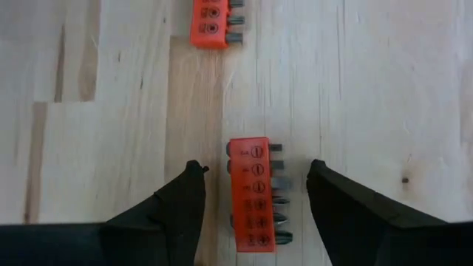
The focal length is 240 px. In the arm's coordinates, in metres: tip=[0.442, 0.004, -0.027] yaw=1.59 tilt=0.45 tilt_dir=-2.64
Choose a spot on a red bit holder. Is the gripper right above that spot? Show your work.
Red bit holder: pixel (254, 196)
Going straight down, the gripper lands at: (259, 174)
Gap right in the picture ≈ 0.000 m
Gap up in the picture ≈ -0.007 m
Picture right, in the arm's axes = (cos(yaw), sin(yaw)) = (cos(1.59), sin(1.59)) = (-0.019, 1.000)
Picture up, in the arm's axes = (-sin(yaw), cos(yaw)) = (-1.000, -0.019)
Move = gap right × picture right + gap up × picture up = 0.000 × (-0.019, 1.000) + (-0.007) × (-1.000, -0.019) = (0.007, 0.000) m
New position = tip + move = (0.442, 0.004) + (0.007, 0.000) = (0.449, 0.004) m
Distance to move = √(0.007² + 0.000²) = 0.007 m
Lined up (within 0.02 m)? 0.007 < 0.02, so yes
